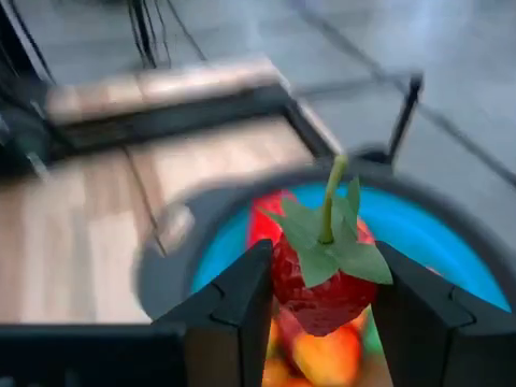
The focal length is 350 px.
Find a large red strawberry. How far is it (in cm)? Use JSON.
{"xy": [329, 268], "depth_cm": 8.3}
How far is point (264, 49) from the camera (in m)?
2.605
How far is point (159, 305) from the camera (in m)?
0.174
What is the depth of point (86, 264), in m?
0.332
